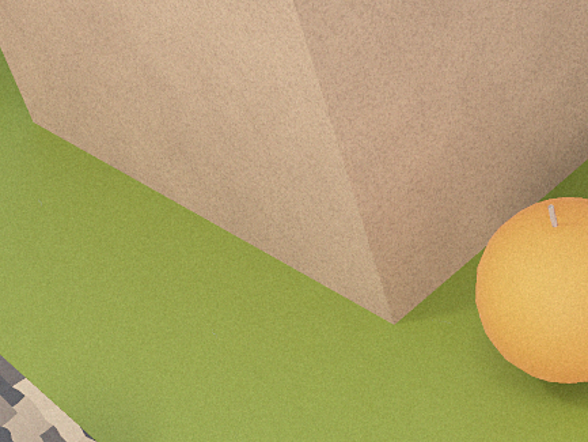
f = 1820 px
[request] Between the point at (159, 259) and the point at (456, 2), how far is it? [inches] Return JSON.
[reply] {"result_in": 8.7}
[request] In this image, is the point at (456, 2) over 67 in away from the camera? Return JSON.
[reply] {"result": false}
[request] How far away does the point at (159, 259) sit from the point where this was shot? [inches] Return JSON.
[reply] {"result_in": 35.8}
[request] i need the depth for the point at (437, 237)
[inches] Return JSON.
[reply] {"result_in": 32.6}
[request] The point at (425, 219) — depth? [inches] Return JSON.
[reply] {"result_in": 32.2}
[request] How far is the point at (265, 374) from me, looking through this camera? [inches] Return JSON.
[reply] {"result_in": 32.5}
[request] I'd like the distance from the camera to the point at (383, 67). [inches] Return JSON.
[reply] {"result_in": 30.1}
